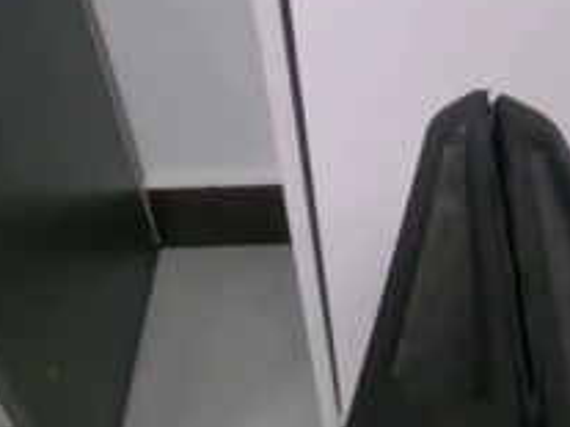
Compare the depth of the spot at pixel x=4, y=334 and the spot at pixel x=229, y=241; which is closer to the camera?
the spot at pixel x=4, y=334
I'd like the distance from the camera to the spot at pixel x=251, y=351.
roughly 0.75 metres
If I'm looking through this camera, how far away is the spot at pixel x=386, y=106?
roughly 0.36 metres
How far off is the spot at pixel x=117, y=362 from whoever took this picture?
roughly 0.71 metres
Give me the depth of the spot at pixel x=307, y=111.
roughly 0.36 metres
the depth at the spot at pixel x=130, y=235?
roughly 0.75 metres
